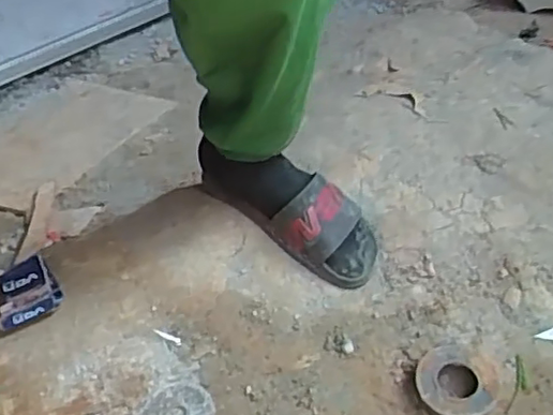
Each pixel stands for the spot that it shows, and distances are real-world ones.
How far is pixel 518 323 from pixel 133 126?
707mm

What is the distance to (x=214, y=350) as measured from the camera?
0.719 meters

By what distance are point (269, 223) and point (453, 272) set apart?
235 millimetres

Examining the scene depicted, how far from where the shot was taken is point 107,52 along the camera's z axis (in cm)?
141.4

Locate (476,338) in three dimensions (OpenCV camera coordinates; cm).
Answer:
(22.1, 14.5, 72.5)

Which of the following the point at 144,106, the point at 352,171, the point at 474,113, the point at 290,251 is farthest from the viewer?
the point at 144,106

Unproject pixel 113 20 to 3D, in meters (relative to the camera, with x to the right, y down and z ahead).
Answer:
(-0.340, -0.390, 1.429)

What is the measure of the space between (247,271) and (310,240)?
0.277ft

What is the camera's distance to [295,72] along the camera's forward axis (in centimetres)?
62.8

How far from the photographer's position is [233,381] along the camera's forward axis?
685 millimetres

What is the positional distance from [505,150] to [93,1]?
96.1 centimetres

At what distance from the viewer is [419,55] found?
113.1cm

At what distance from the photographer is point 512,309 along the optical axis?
0.754 meters

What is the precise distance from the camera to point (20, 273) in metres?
0.810

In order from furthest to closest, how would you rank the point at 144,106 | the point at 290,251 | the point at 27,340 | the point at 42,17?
the point at 42,17 → the point at 144,106 → the point at 290,251 → the point at 27,340

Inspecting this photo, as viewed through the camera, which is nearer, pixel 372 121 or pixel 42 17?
pixel 372 121

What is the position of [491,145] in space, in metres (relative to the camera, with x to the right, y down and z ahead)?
(0.306, -0.089, 0.937)

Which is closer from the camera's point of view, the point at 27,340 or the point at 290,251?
the point at 27,340

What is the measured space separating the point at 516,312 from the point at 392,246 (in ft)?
0.547

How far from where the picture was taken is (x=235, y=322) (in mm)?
748

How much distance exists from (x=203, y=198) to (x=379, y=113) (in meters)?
0.322

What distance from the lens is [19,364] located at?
70.5 cm

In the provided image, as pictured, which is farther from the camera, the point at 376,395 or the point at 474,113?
the point at 474,113
